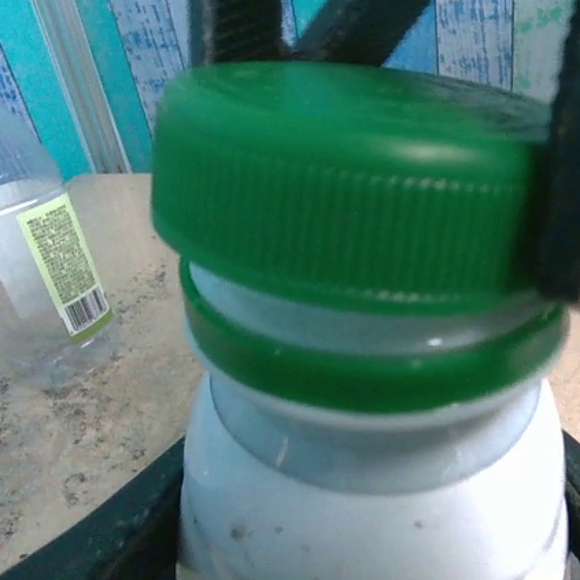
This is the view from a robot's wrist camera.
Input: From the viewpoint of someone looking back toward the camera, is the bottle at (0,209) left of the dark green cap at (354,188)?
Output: No
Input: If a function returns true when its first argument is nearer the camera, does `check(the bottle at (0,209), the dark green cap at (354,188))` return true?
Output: No
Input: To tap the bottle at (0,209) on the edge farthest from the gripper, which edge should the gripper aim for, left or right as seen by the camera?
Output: Left
